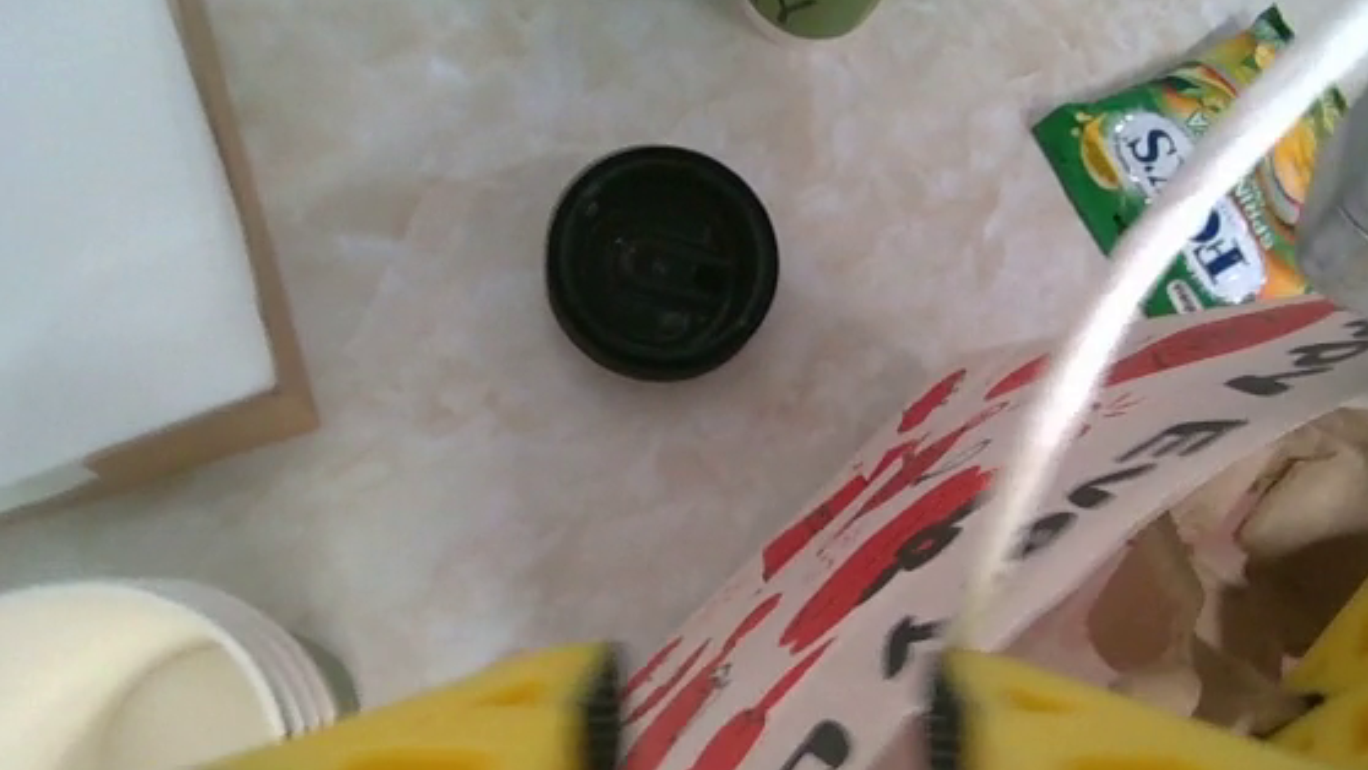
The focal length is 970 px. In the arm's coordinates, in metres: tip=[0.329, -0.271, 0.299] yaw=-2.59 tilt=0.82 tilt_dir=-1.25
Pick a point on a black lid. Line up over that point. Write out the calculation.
Black lid: pixel (663, 261)
Spot straight below the gripper: (592, 678)
Offset right in the picture ≈ 0.016 m
Offset up in the picture ≈ 0.157 m
Picture right, in the arm's axes = (cos(yaw), sin(yaw)) = (cos(-2.59), sin(-2.59)) = (-0.852, -0.524)
Picture up, in the arm's axes = (-sin(yaw), cos(yaw)) = (0.524, -0.852)
Move = offset right × picture right + offset up × picture up = 0.016 × (-0.852, -0.524) + 0.157 × (0.524, -0.852) = (0.069, -0.142) m
Target = tip + move = (0.329, -0.271) + (0.069, -0.142) = (0.398, -0.413) m
Distance to move = √(0.069² + (-0.142)²) = 0.158 m
Lined up already (within 0.02 m)? 0.158 ≥ 0.02, so no
